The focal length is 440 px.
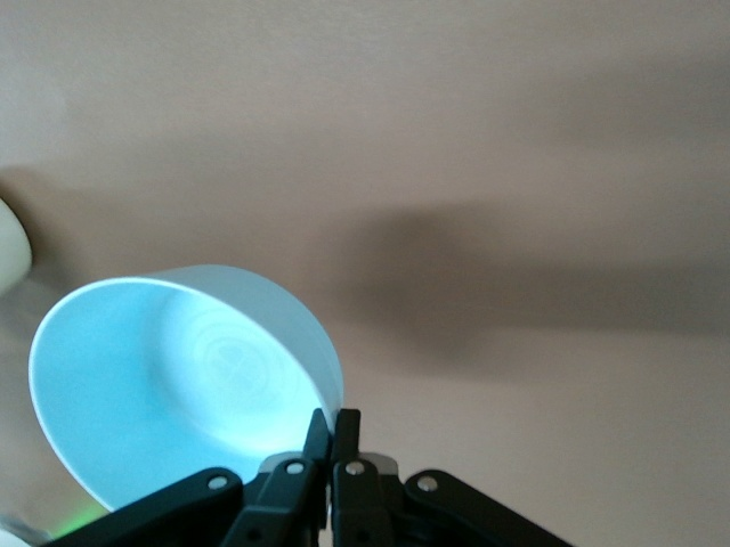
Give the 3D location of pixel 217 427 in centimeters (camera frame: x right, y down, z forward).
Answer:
(-6.9, 7.0, 20.2)

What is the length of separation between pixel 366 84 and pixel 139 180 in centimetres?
18.4

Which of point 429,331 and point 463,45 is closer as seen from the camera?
point 463,45

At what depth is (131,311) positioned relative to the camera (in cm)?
17.9

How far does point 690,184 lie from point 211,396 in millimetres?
243

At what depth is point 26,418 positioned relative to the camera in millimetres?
544

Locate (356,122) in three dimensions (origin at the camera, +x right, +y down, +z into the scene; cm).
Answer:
(-0.6, -8.4, 24.3)

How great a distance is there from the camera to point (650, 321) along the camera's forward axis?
0.787 ft

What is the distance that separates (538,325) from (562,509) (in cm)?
16.2

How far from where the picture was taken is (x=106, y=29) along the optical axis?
268 mm

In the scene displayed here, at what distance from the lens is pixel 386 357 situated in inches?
12.27

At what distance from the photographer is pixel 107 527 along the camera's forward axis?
0.310 ft

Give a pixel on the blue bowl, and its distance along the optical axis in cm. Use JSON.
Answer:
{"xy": [171, 389], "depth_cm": 19.9}

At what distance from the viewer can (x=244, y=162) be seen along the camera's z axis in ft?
0.913

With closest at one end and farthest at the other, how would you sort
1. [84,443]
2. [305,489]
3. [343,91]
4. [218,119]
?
[305,489]
[84,443]
[343,91]
[218,119]

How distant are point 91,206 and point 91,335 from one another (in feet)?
0.712

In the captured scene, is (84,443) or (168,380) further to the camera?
(168,380)

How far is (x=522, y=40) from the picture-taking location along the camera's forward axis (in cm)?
20.1
